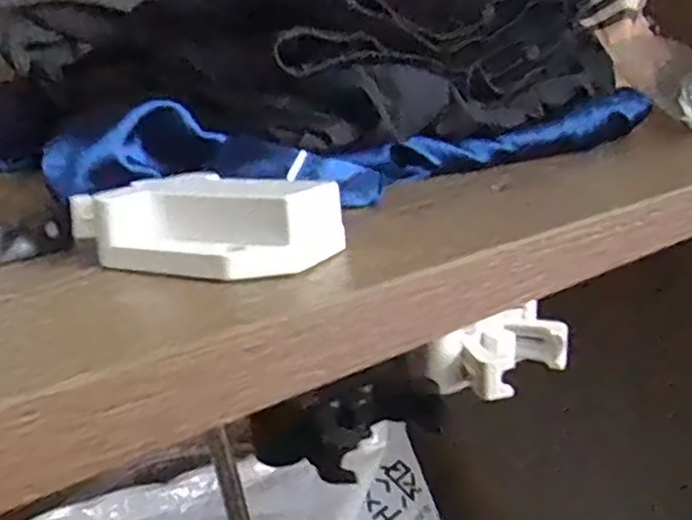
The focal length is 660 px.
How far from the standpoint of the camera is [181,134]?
0.760ft

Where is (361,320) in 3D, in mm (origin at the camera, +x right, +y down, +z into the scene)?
(3, 12, 137)

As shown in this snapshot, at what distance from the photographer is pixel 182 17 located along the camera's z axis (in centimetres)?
28.7

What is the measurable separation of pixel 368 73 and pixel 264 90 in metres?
0.040

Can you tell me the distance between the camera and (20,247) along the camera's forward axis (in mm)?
174

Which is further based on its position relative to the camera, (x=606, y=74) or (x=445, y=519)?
(x=445, y=519)

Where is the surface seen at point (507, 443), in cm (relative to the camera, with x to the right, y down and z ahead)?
(18.0, 20.4, 74.1)

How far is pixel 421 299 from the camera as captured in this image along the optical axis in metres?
0.147

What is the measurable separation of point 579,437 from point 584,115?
0.479m

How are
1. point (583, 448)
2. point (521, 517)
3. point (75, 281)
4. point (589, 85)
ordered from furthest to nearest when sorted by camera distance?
point (521, 517) > point (583, 448) > point (589, 85) > point (75, 281)

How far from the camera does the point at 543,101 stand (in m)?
0.298

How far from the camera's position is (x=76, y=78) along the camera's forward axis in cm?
36.2

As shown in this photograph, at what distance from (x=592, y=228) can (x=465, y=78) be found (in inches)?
3.90

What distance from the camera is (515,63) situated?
296 millimetres

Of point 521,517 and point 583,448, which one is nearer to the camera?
point 583,448

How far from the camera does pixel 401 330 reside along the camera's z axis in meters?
0.145

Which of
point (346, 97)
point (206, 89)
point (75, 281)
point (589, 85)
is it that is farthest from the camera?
point (589, 85)

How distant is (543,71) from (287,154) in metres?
0.149

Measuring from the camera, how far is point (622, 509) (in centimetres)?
69.1

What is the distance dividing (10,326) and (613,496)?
69.9 centimetres

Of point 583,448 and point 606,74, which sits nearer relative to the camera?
point 606,74

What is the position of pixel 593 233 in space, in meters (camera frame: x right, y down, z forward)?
(0.069, -0.007, 0.184)

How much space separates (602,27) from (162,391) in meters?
0.391
